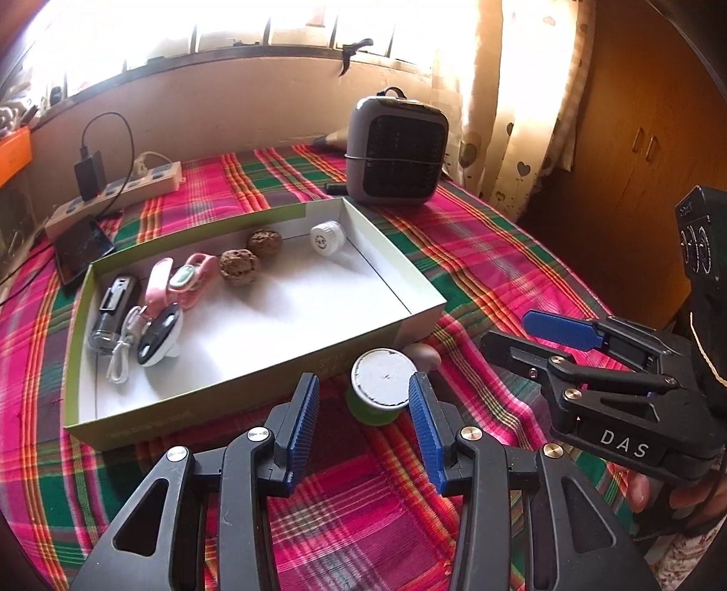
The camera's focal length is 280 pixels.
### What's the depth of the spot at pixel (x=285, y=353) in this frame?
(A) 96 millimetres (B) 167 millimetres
B

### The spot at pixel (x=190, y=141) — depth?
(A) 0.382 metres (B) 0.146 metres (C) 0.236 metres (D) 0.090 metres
A

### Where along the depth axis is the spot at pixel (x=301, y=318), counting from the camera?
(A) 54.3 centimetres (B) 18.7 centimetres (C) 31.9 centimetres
B

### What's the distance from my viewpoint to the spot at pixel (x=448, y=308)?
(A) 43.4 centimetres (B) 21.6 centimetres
B

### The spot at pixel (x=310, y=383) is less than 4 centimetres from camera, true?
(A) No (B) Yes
A

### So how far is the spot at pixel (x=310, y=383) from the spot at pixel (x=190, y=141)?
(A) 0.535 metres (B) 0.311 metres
A

